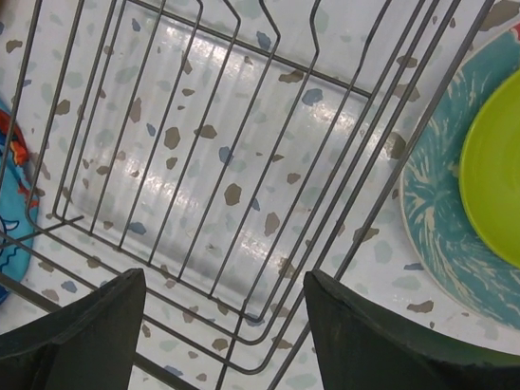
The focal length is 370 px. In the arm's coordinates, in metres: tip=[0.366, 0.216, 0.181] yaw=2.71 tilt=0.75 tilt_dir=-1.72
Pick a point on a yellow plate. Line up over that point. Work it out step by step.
Yellow plate: pixel (492, 154)
Where the gripper would land: (277, 220)
Error right in the picture ≈ 0.144 m
Error up in the picture ≈ 0.052 m
Picture right, in the arm's axes = (cos(yaw), sin(yaw)) = (cos(2.71), sin(2.71)) = (-0.908, 0.418)
Picture up, in the arm's axes = (-sin(yaw), cos(yaw)) = (-0.418, -0.908)
Move = error right × picture right + error up × picture up = 0.144 × (-0.908, 0.418) + 0.052 × (-0.418, -0.908) = (-0.152, 0.013) m
Target = tip + move = (0.366, 0.216) + (-0.152, 0.013) = (0.214, 0.229) m
Distance to move = √((-0.152)² + 0.013²) = 0.153 m
Already lined up (within 0.02 m)? 0.153 ≥ 0.02, so no
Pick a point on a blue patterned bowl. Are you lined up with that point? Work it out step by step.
Blue patterned bowl: pixel (481, 282)
Where the gripper would land: (277, 220)
Error right in the picture ≈ 0.150 m
Error up in the picture ≈ -0.038 m
Picture right, in the arm's axes = (cos(yaw), sin(yaw)) = (cos(2.71), sin(2.71)) = (-0.908, 0.418)
Picture up, in the arm's axes = (-sin(yaw), cos(yaw)) = (-0.418, -0.908)
Move = error right × picture right + error up × picture up = 0.150 × (-0.908, 0.418) + (-0.038) × (-0.418, -0.908) = (-0.120, 0.097) m
Target = tip + move = (0.366, 0.216) + (-0.120, 0.097) = (0.246, 0.313) m
Distance to move = √((-0.120)² + 0.097²) = 0.154 m
Lined up (within 0.02 m)? 0.154 ≥ 0.02, so no
